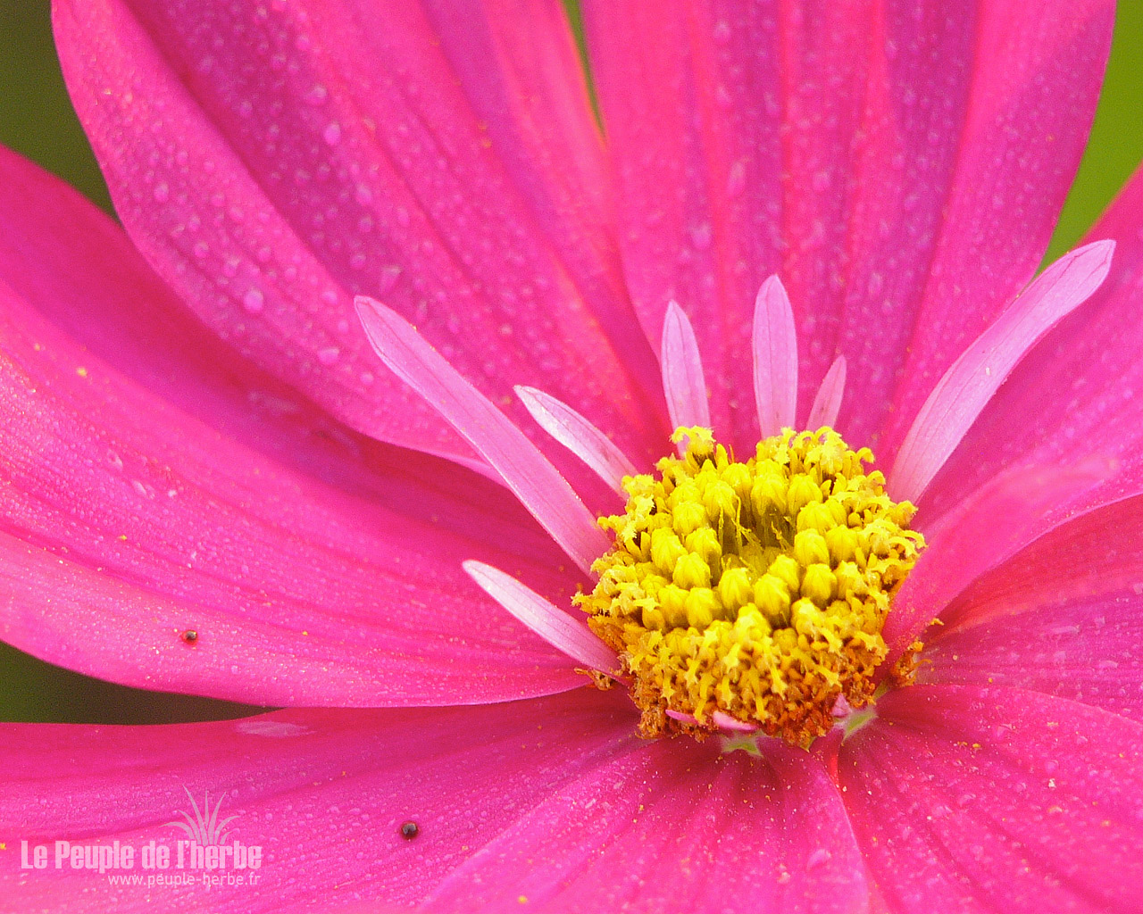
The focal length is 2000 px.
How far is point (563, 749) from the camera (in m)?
0.073
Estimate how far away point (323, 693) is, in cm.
7.1
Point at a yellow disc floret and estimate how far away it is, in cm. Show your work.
Location: (751, 582)
Edge pixels: (628, 671), (881, 493)
Apparent span = sqrt((881 - 628)^2 + (671 - 493)^2) = 309 px
Real span ≈ 1.1 cm
Distance from the camera = focal length * real span / apparent span = 2000 * 1.1 / 309 = 7.1 cm
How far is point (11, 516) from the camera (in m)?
0.072
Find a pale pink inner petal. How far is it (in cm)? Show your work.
Location: (487, 433)
Edge pixels: (359, 298), (601, 554)
Apparent span = sqrt((601 - 359)^2 + (554 - 298)^2) = 352 px
Real span ≈ 1.3 cm
Distance from the camera = focal length * real span / apparent span = 2000 * 1.3 / 352 = 7.4 cm
